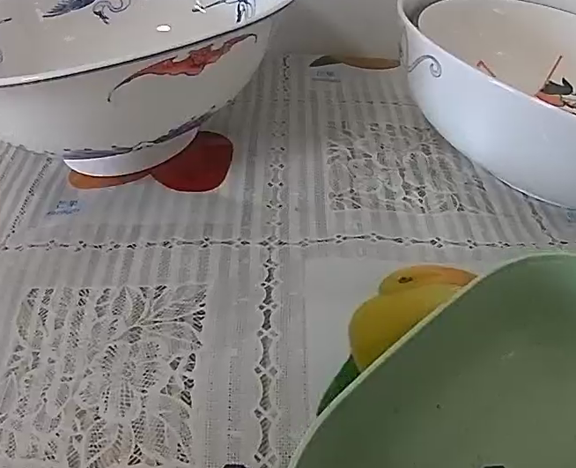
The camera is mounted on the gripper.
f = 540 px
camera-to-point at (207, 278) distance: 20.6 centimeters
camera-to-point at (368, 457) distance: 10.4 centimeters
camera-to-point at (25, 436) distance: 15.8 centimeters
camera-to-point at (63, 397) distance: 16.9 centimeters
